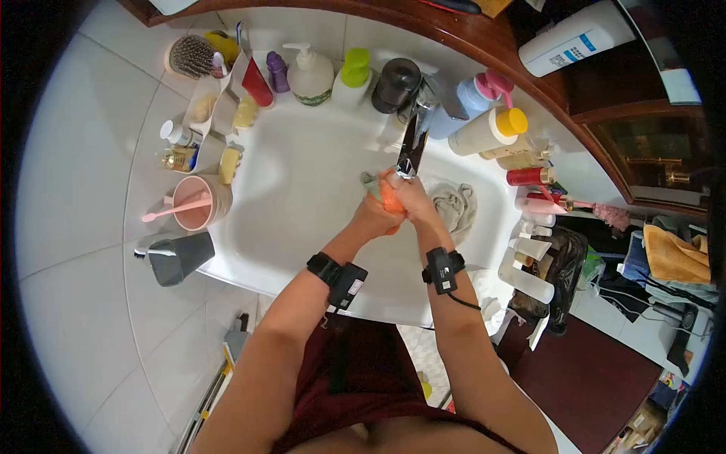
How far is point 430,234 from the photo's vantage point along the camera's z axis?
0.395 meters

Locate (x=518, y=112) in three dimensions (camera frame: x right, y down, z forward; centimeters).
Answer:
(22.5, -18.3, 26.9)

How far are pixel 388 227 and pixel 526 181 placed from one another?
330 millimetres

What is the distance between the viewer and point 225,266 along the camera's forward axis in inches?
17.17

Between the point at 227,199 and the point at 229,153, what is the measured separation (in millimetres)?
86

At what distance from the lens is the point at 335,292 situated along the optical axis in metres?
0.337

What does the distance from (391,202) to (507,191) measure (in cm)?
31.1

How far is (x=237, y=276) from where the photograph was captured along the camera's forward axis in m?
0.456

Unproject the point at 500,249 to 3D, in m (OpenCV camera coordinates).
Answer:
(0.321, 0.041, 0.516)

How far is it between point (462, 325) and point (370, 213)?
0.243 metres

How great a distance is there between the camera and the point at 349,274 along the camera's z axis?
1.106 feet

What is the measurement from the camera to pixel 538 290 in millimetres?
380

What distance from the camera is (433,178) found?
0.593 meters

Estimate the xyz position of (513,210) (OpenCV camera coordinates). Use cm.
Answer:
(35.2, -5.5, 49.9)

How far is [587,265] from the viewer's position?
1.947 feet

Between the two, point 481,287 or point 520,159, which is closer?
point 520,159

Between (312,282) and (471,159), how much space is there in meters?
0.428

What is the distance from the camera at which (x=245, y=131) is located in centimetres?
38.5

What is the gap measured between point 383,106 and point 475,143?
18.5 cm
